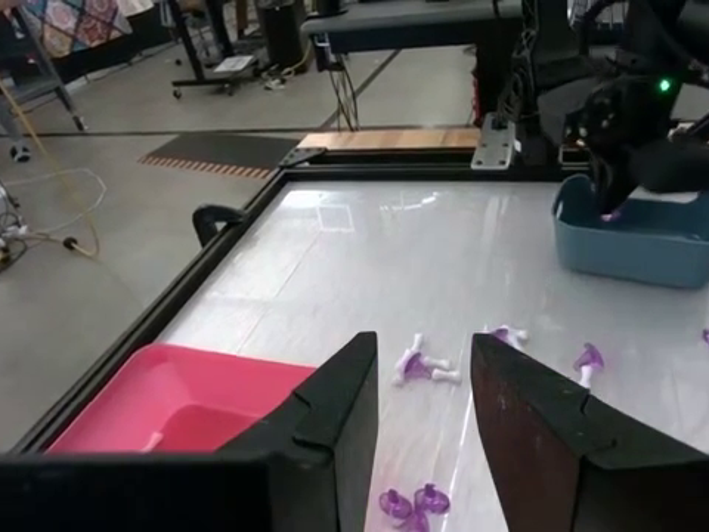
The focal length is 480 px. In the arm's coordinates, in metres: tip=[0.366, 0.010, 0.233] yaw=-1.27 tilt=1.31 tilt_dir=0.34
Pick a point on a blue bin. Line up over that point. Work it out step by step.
Blue bin: pixel (662, 246)
Going straight down, the gripper lands: below the image
Offset right in the image ≈ 0.209 m
Offset up in the image ≈ 0.269 m
Image right, in the arm's axes = (cos(yaw), sin(yaw)) = (cos(-1.27), sin(-1.27)) = (0.296, -0.955)
Image up, in the arm's axes = (-sin(yaw), cos(yaw)) = (0.955, 0.296)
Move = offset right × image right + offset up × image up = 0.209 × (0.296, -0.955) + 0.269 × (0.955, 0.296) = (0.319, -0.120) m
New position = tip + move = (0.366, 0.010) + (0.319, -0.120) = (0.685, -0.110) m
Length of the move = √(0.319² + (-0.120)²) = 0.341 m
Lined up already (within 0.02 m)? 0.341 ≥ 0.02, so no
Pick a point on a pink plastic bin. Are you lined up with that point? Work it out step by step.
Pink plastic bin: pixel (186, 396)
Going straight down, the gripper lands: below the image
Offset right in the image ≈ -0.208 m
Offset up in the image ≈ 0.193 m
Image right, in the arm's axes = (cos(yaw), sin(yaw)) = (cos(-1.27), sin(-1.27)) = (0.296, -0.955)
Image up, in the arm's axes = (-sin(yaw), cos(yaw)) = (0.955, 0.296)
Move = offset right × image right + offset up × image up = -0.208 × (0.296, -0.955) + 0.193 × (0.955, 0.296) = (0.123, 0.256) m
New position = tip + move = (0.366, 0.010) + (0.123, 0.256) = (0.489, 0.266) m
Length of the move = √(0.123² + 0.256²) = 0.284 m
Lined up (within 0.02 m)? 0.284 ≥ 0.02, so no
